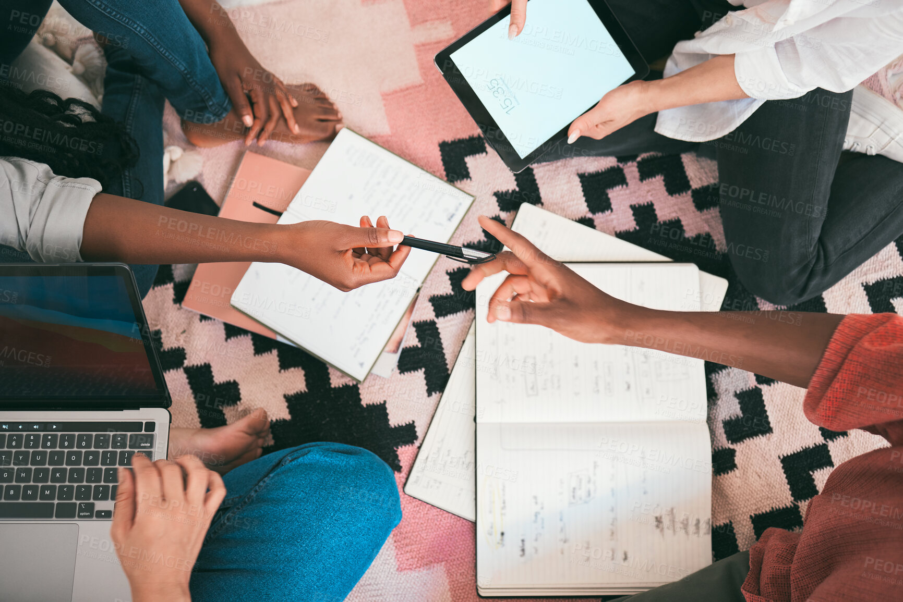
<question>What's the camera depth reading for the open notebook @ (459, 395)? Give it in mm. No need to be exact. Answer in a sentence.</question>
<answer>That's 792 millimetres.</answer>
<question>What's the camera depth reading for the pink folder? Give it in mm. No need to be exact. Answer in a sentence.</question>
<answer>That's 817 millimetres.</answer>
<question>What's the camera depth reading for the lined notebook page @ (592, 450)? Give it in mm. No need to be exact. Answer in a sentence.</question>
<answer>That's 745 millimetres.</answer>
<question>Width across the lined notebook page @ (592, 450), please. Give it in mm. No need to be exact. Tell me briefly.</question>
<answer>Somewhere near 275 millimetres.</answer>
<question>How long is it, the lined notebook page @ (592, 450)? Give it in mm. No need to be exact. Tell me briefly.</question>
<answer>around 388 millimetres</answer>
